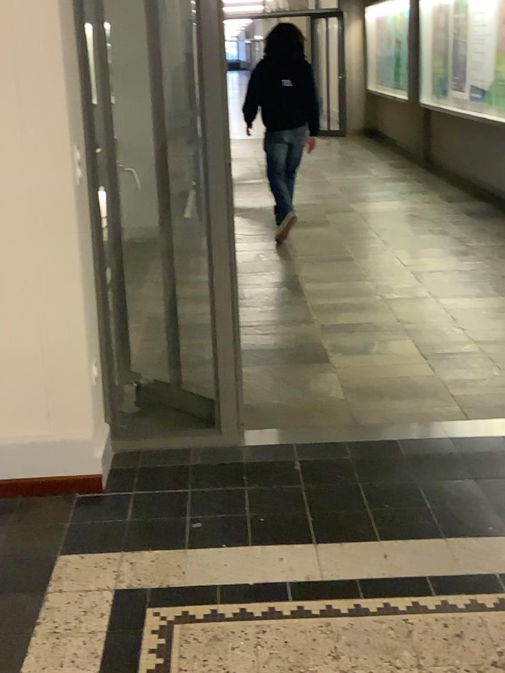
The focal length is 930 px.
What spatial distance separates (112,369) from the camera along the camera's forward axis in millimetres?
3648

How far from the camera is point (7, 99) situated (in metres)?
2.98

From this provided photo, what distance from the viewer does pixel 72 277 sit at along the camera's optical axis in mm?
3216

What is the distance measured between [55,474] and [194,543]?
68cm

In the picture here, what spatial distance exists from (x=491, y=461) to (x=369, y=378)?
0.96 meters

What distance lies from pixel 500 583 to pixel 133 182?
1.84m

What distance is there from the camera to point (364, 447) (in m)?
3.63

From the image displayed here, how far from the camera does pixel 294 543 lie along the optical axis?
297cm

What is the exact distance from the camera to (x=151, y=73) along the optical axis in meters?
3.27

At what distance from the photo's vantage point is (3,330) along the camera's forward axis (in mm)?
3221

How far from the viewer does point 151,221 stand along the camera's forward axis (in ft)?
11.4

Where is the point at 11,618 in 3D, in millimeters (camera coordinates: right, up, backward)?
(-668, -777, -2617)

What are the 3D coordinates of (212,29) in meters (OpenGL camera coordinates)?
(-0.14, 1.10, -3.23)

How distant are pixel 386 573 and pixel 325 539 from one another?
0.86 ft

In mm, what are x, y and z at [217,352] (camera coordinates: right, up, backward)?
(-140, -60, -3614)

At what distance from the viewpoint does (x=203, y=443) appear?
369 cm
